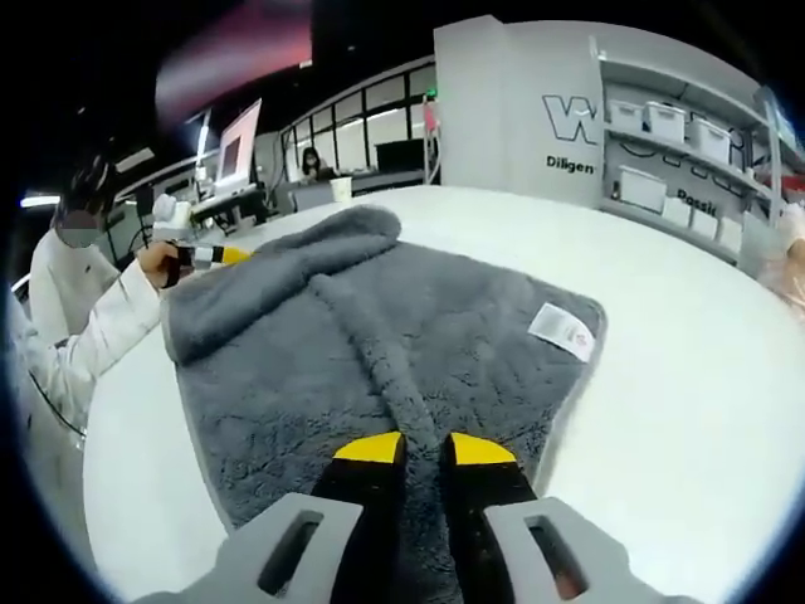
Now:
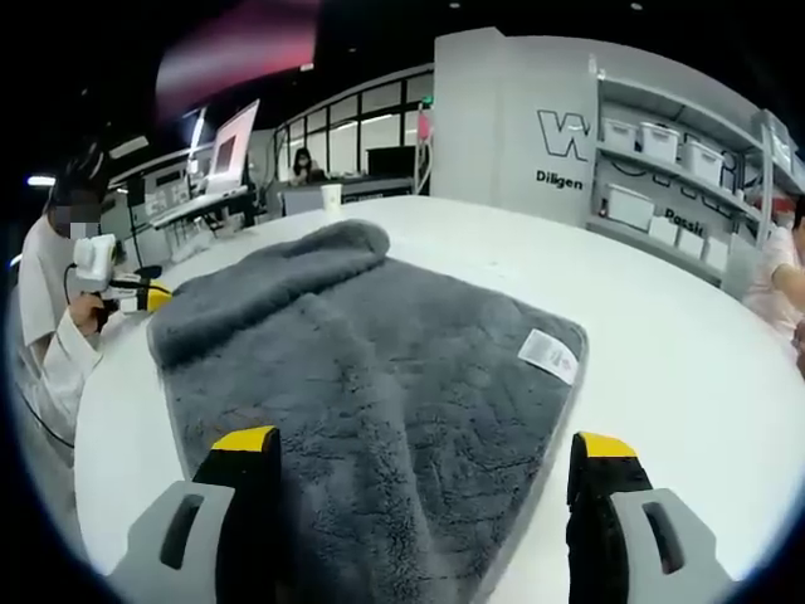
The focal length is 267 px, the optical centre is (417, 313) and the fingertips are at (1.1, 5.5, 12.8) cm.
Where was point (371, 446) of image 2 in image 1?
[399, 423]
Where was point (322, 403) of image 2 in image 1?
[344, 382]
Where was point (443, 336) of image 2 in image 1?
[455, 312]
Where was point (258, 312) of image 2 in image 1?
[273, 298]
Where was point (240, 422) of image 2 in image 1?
[260, 408]
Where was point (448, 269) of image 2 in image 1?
[459, 250]
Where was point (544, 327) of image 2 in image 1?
[557, 302]
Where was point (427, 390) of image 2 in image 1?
[442, 365]
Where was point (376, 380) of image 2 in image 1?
[394, 356]
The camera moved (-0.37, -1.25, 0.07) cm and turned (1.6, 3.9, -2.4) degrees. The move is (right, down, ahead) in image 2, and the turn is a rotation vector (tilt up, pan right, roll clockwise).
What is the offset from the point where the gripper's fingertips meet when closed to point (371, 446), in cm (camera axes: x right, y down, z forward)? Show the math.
In image 1: (399, 423)
Lens distortion: too large to triangulate
Estimated depth ~ 13.3 cm
Right of the camera ~ -2.5 cm
Down from the camera ~ 7.3 cm
From the fingertips = (right, down, depth) - fingertips = (-2.5, 7.3, 13.3) - (1.1, 5.5, 12.8) = (-3.6, 1.8, 0.5) cm
Would the fingertips close on that exact spot? maybe
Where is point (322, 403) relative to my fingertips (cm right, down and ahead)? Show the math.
In image 1: (344, 382)
Lens distortion: too large to triangulate
Estimated depth ~ 15.8 cm
Right of the camera ~ -6.1 cm
Down from the camera ~ 5.8 cm
From the fingertips = (right, down, depth) - fingertips = (-6.1, 5.8, 15.8) - (1.1, 5.5, 12.8) = (-7.2, 0.3, 3.0) cm
Would the fingertips close on that exact spot? no
